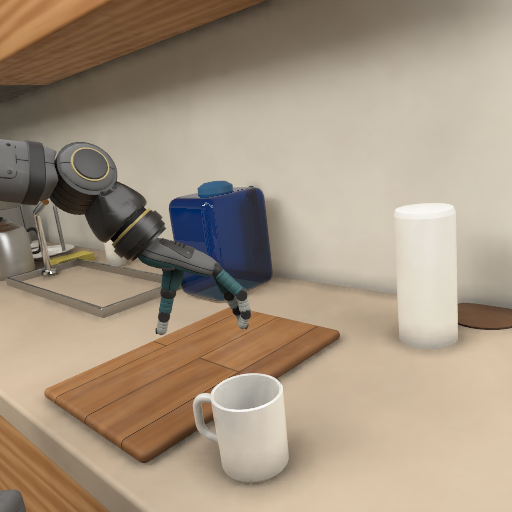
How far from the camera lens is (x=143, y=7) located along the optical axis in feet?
3.516

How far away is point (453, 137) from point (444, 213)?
23.6 centimetres

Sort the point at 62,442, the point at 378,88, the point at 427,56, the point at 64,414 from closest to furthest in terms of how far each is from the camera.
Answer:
the point at 62,442, the point at 64,414, the point at 427,56, the point at 378,88

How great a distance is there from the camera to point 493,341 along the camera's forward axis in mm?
820

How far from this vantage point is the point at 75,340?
105.0 cm

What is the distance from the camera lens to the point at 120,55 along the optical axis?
156.4cm

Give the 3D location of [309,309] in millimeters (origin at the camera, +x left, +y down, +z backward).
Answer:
(-119, 119, -1068)

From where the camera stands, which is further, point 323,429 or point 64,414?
point 64,414

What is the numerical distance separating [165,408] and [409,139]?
0.702m

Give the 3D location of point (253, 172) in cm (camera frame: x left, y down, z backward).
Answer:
(0.7, -22.7, -131.1)

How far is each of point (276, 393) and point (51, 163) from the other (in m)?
0.363

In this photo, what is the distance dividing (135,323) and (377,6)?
849mm

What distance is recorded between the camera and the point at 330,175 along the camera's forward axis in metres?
1.141

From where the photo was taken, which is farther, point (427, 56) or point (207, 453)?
point (427, 56)

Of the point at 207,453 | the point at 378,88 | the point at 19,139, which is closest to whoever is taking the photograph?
the point at 207,453

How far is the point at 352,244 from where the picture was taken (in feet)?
3.762

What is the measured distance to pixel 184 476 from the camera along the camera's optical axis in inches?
22.69

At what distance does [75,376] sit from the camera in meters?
0.835

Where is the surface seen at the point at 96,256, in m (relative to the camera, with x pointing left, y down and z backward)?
(0.632, 0.002, -1.908)

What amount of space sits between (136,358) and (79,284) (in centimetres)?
72.6

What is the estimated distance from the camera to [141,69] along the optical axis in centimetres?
153.6

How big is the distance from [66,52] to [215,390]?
1254mm

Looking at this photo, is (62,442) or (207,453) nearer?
(207,453)
